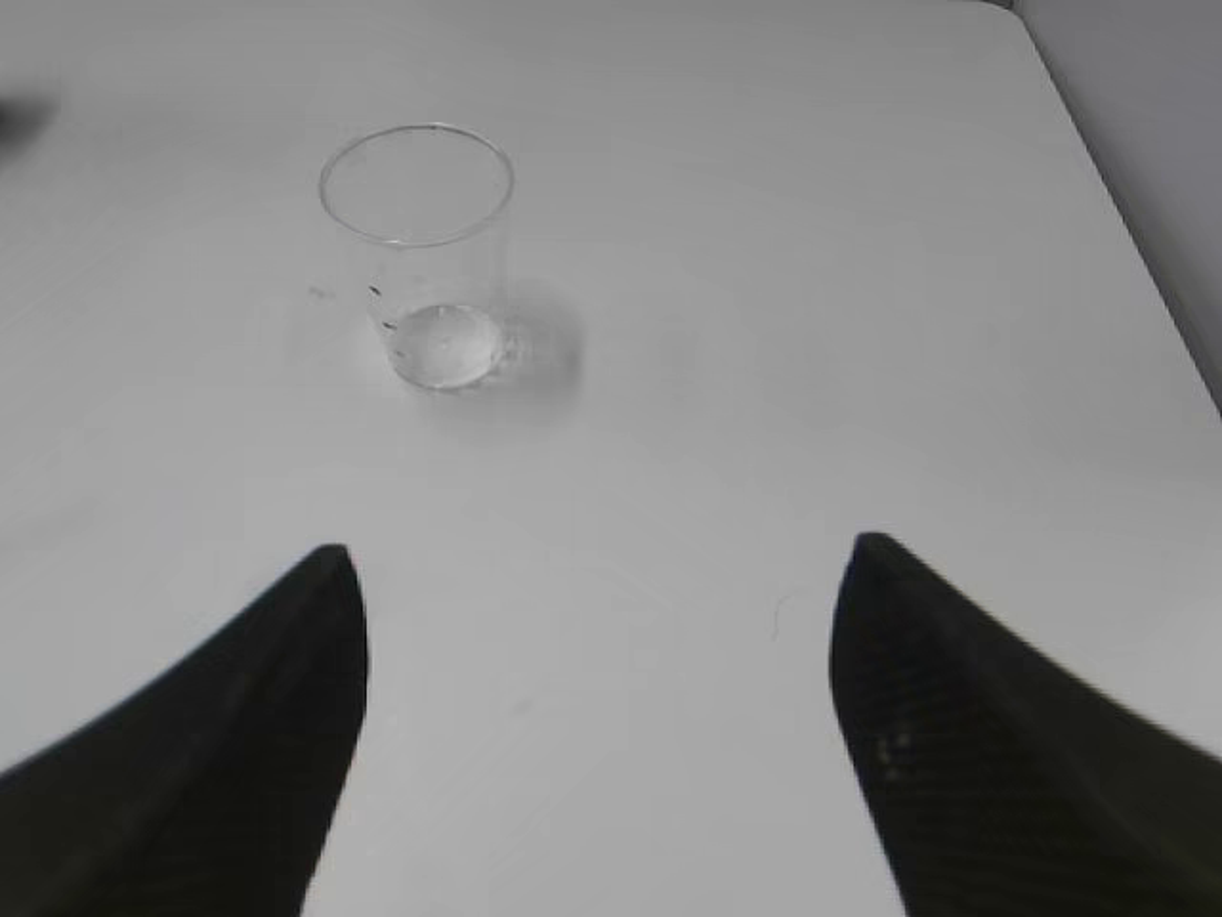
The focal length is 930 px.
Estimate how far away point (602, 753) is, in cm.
31.0
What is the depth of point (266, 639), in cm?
9.2
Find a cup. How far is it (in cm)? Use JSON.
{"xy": [430, 255], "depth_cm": 33.2}
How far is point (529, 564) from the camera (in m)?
0.353
